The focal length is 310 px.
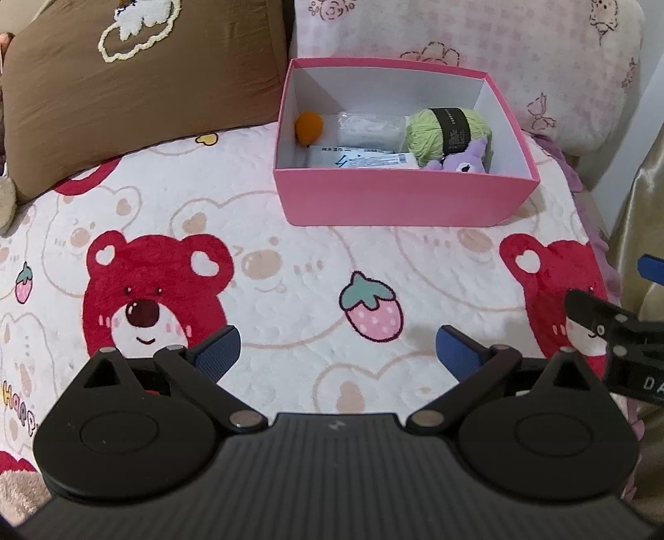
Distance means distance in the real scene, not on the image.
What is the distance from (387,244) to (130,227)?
35.5cm

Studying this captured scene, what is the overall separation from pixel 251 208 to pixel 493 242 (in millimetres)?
316

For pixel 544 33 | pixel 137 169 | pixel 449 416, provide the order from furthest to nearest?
pixel 137 169 > pixel 544 33 > pixel 449 416

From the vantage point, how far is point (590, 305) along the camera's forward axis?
125 millimetres

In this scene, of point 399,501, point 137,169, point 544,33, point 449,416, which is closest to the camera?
point 399,501

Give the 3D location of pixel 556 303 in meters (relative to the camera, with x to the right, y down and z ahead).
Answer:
(0.285, 0.060, 0.322)

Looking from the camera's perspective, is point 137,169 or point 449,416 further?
point 137,169

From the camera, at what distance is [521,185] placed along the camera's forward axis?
0.285 metres

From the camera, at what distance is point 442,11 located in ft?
0.975

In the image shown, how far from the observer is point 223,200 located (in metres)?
0.389

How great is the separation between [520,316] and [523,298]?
23 mm

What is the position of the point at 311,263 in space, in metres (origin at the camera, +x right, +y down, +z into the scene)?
(-0.028, 0.008, 0.357)

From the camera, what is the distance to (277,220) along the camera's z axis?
0.379m

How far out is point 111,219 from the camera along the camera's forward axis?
379 mm

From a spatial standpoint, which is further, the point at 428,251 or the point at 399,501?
the point at 428,251

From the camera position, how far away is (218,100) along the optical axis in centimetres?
38.3

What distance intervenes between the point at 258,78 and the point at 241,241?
9.04 inches

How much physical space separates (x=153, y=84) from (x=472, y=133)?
0.448 m

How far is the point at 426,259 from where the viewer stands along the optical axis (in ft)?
1.173

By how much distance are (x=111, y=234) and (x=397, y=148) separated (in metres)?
0.428

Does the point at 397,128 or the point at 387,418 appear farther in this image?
the point at 397,128

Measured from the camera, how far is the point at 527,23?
0.919 feet

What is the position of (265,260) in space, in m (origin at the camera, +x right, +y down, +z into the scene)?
(-0.082, 0.004, 0.358)
